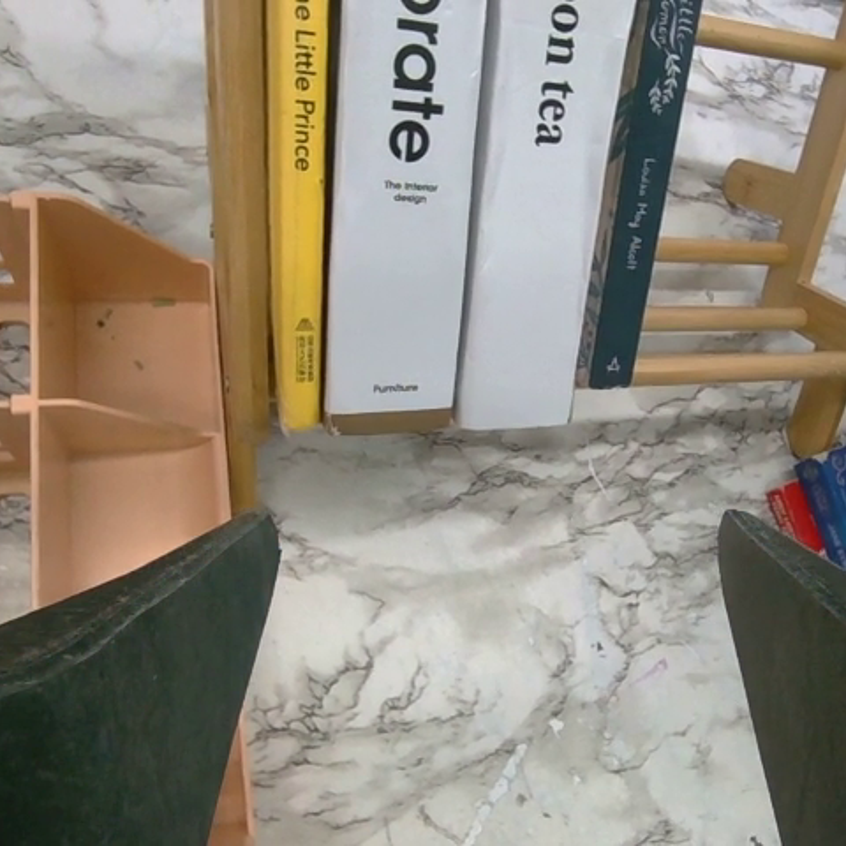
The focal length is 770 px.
Prompt: With the camera's rightward direction counted as positive, is the sideways correction the gripper needs to line up with the thin yellow book positive or negative? Format: JSON
Response: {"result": "negative"}

Prompt: With columns numbered from the left edge, is the column shift that would bring the thin yellow book to the centre negative or positive? Format: JSON
Response: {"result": "positive"}

